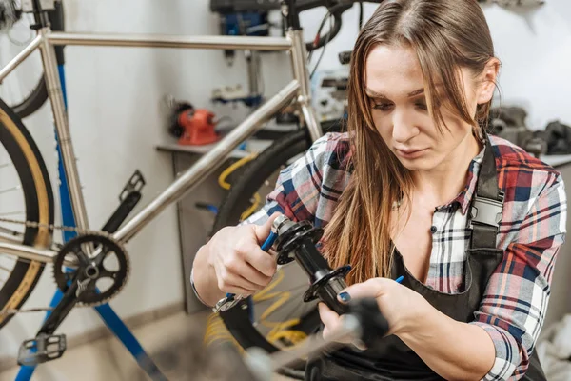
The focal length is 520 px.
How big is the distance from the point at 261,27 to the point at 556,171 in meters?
1.32

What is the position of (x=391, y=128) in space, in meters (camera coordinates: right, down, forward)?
(0.13, -0.08, 0.65)

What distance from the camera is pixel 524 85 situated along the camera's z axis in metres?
1.56

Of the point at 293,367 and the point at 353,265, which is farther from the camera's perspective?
the point at 353,265

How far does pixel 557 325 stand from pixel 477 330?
1023mm

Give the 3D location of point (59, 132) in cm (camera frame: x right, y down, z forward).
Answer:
(-51, -13, 117)

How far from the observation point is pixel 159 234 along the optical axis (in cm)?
184

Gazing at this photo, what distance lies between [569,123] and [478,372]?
1140mm

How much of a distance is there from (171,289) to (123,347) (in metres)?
0.74

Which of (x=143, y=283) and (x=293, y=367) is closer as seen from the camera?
(x=293, y=367)

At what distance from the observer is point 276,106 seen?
1.24 m

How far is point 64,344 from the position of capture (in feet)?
3.82

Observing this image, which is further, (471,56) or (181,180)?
(181,180)

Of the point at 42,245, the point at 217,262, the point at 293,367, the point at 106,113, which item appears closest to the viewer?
the point at 293,367

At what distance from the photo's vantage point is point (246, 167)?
134 cm

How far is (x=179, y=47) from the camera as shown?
1.21 m

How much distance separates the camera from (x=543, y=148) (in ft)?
4.60

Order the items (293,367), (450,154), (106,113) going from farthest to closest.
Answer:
(106,113), (450,154), (293,367)

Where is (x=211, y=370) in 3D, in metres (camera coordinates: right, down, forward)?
(-0.06, 0.15, 0.43)

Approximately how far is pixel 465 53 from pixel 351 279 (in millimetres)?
331

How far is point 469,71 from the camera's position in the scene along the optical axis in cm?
64

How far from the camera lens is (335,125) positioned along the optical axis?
3.53 feet

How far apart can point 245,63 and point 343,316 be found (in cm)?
171
